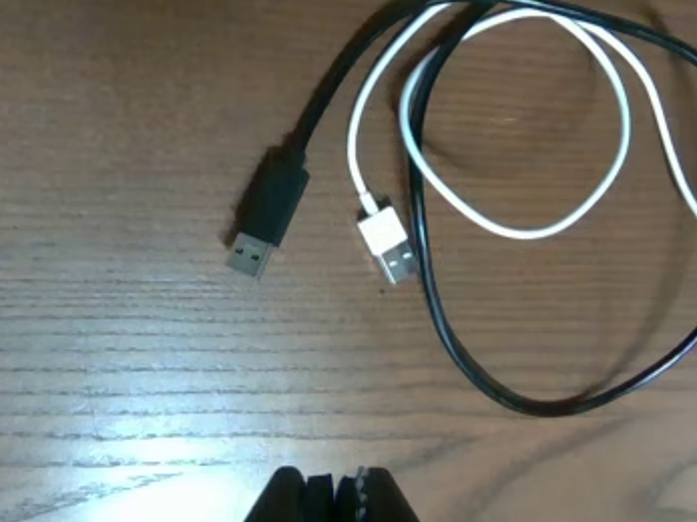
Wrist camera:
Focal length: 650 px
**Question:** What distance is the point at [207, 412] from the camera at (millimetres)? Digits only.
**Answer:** 230

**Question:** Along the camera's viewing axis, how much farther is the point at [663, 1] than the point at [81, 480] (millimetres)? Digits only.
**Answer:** 41

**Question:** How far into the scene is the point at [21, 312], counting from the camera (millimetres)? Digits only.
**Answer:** 204

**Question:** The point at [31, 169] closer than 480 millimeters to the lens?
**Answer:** yes

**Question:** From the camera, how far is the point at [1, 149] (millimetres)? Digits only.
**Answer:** 194

